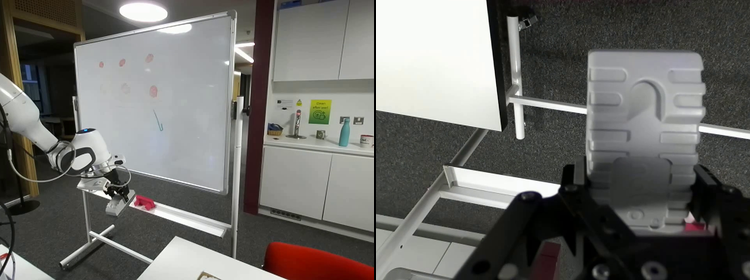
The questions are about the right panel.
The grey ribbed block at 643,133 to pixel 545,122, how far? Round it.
122 cm.
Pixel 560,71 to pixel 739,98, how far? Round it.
76 cm.
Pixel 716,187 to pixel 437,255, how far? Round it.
222 cm.
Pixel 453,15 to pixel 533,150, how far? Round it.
115 cm.
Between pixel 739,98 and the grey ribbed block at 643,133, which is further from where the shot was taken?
Pixel 739,98.
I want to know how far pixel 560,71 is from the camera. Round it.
116 cm.
